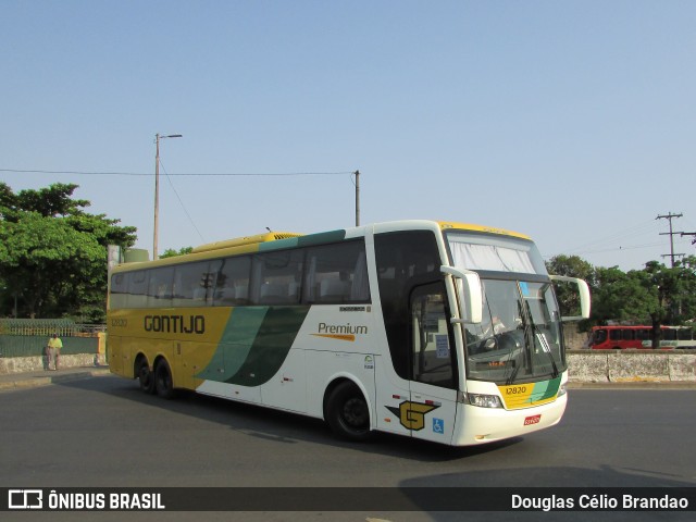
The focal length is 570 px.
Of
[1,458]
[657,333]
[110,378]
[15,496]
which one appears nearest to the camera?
[15,496]

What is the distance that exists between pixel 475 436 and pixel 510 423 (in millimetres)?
535

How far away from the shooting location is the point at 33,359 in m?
23.2

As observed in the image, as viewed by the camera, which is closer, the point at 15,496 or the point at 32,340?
the point at 15,496

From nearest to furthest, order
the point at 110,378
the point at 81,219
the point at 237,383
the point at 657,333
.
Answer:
the point at 237,383
the point at 110,378
the point at 81,219
the point at 657,333

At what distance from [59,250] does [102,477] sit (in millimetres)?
27817

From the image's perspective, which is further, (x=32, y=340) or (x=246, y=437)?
(x=32, y=340)

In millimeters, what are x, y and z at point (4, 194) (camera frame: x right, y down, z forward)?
(-21238, -4140, 35562)

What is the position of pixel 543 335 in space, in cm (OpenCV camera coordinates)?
(273, 104, 804)

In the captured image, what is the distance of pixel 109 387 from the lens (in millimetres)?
17203

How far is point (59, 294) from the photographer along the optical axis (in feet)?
119

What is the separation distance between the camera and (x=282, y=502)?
5.93 m

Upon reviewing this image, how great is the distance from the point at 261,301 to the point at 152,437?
2966 millimetres

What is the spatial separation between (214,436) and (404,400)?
11.6 feet

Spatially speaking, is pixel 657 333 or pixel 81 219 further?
pixel 657 333

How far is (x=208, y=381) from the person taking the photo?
12.3 metres

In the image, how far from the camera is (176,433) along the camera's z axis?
32.3ft

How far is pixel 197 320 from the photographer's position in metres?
12.6

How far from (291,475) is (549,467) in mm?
3270

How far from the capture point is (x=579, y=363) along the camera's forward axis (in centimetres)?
1778

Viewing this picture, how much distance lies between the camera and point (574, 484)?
6523 millimetres

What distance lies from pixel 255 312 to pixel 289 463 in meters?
3.79

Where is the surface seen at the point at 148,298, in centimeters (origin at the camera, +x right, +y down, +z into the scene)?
(-509, 96, 1466)
